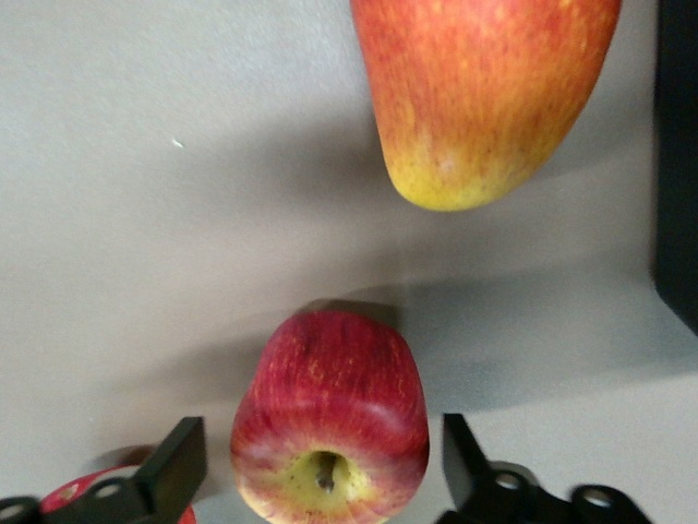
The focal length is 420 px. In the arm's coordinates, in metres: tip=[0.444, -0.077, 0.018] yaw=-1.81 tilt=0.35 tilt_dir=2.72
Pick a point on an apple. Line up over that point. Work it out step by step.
Apple: at (331, 433)
Going straight down, the gripper lands at: (325, 426)
Offset right in the image ≈ 0.006 m
Offset up in the image ≈ 0.029 m
Image right, in the arm's axes = (cos(yaw), sin(yaw)) = (cos(-1.81), sin(-1.81)) = (-0.237, -0.972)
Image up, in the arm's axes = (-sin(yaw), cos(yaw)) = (0.972, -0.237)
Move = offset right × image right + offset up × image up = 0.006 × (-0.237, -0.972) + 0.029 × (0.972, -0.237) = (0.027, -0.013) m
Goal = tip + move = (0.444, -0.077) + (0.027, -0.013) = (0.471, -0.090) m
Length of the move = √(0.027² + (-0.013)²) = 0.030 m
Lined up to begin with (within 0.02 m)? 0.030 ≥ 0.02, so no
